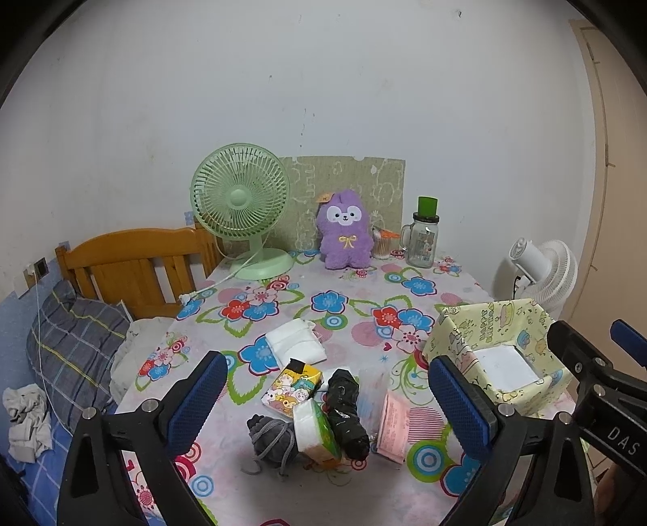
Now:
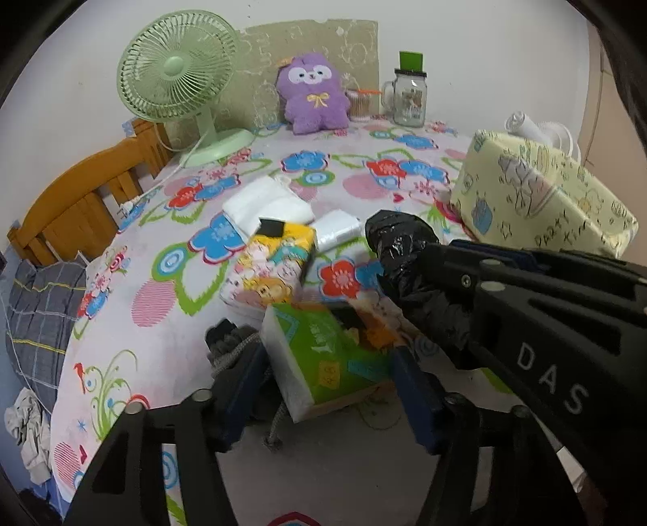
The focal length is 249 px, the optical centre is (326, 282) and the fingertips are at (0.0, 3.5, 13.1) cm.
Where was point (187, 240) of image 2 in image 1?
[237, 351]
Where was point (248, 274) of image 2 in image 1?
[279, 392]
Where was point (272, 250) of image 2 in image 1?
[294, 380]
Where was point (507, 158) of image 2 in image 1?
[454, 335]
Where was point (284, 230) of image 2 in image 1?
[303, 369]
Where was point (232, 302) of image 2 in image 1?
[267, 405]
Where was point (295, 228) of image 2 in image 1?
[310, 369]
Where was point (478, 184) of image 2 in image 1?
[438, 347]
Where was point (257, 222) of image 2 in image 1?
[288, 360]
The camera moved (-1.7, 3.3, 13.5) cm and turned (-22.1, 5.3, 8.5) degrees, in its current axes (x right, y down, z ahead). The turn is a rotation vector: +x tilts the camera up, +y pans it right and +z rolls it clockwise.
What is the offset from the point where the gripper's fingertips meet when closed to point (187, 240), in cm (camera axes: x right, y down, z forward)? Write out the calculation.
Same point in image 1: (237, 351)
Lens distortion: too large to triangulate
Depth by eye: about 24.4 cm
Right of the camera: about -15.5 cm
Down from the camera: about -4.7 cm
From the fingertips = (right, down, depth) - fingertips = (-15.5, -4.7, 24.4) - (0.0, 3.5, 13.1) = (-15.5, -8.2, 11.3) cm
Is that point where the fingertips would close? no
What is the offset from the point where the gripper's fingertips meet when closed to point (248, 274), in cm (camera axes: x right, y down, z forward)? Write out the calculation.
Same point in image 1: (279, 392)
Lens distortion: too large to triangulate
Depth by eye: about 16.6 cm
Right of the camera = (x - centre x) * depth / focal length = (248 - 326) * 16.6 / 249 = -5.2 cm
Down from the camera = (y - centre y) * depth / focal length = (274 - 282) * 16.6 / 249 = -0.5 cm
From the fingertips = (right, down, depth) - fingertips = (-5.2, -0.5, 16.6) - (0.0, 3.5, 13.1) = (-5.2, -4.0, 3.5) cm
Is that point where the fingertips would close? no
